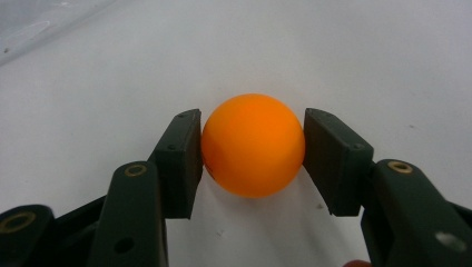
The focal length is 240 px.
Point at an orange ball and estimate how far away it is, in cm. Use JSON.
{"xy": [253, 137], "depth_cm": 8.3}
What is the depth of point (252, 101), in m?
0.092
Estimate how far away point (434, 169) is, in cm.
11.2
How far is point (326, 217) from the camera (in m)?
0.110
